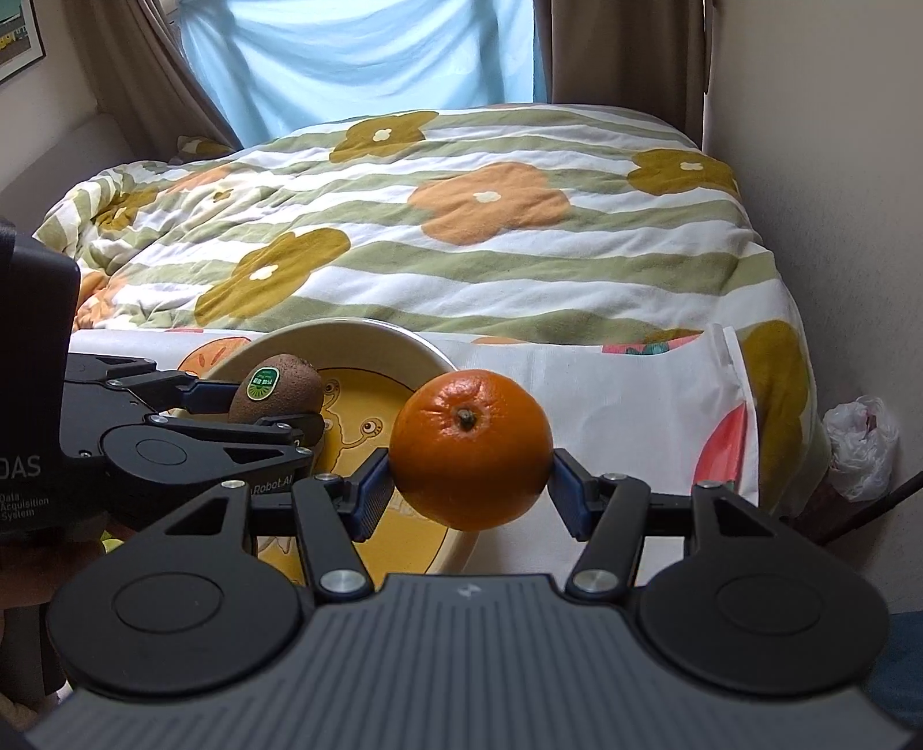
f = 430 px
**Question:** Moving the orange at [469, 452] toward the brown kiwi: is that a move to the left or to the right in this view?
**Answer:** left

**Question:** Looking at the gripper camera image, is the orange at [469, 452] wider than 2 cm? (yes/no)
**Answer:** yes

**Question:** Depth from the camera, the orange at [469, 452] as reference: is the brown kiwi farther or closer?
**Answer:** farther

